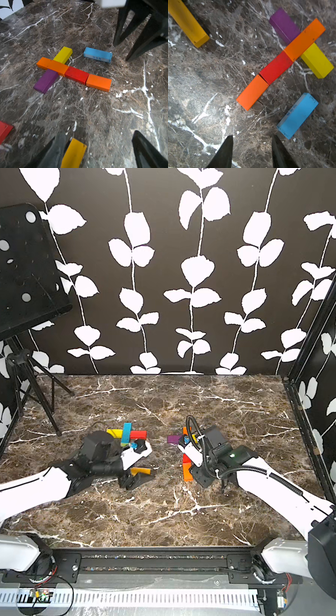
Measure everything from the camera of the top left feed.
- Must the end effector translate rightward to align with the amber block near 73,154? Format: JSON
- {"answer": false}
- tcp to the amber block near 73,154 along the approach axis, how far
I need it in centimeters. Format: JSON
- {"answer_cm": 3.0}
